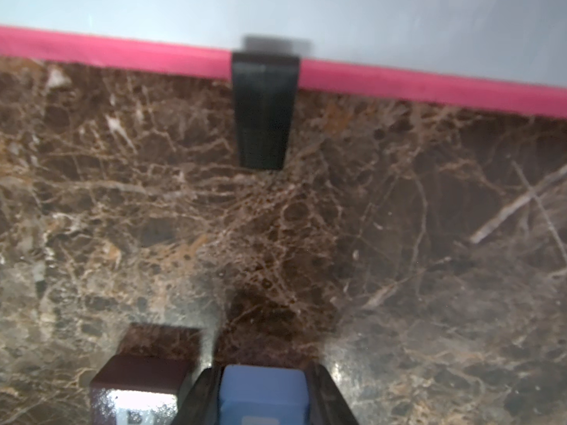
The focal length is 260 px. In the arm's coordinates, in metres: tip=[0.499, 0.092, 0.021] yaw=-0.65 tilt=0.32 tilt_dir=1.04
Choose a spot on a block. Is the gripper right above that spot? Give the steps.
Block: pixel (264, 397)
Where the gripper would land: (261, 380)
Gap right in the image ≈ 0.001 m
Gap up in the image ≈ 0.005 m, ignoring height (the point only appears below the landing spot because of the viewpoint)
Image right, in the arm's axes = (cos(yaw), sin(yaw)) = (cos(-0.65), sin(-0.65)) = (0.796, -0.605)
Image up, in the arm's axes = (-sin(yaw), cos(yaw)) = (0.605, 0.796)
Move = gap right × image right + gap up × image up = 0.001 × (0.796, -0.605) + 0.005 × (0.605, 0.796) = (0.004, 0.003) m
Target = tip + move = (0.499, 0.092) + (0.004, 0.003) = (0.503, 0.095) m
Distance to move = √(0.004² + 0.003²) = 0.005 m
Lined up (within 0.02 m)? 0.005 < 0.02, so yes
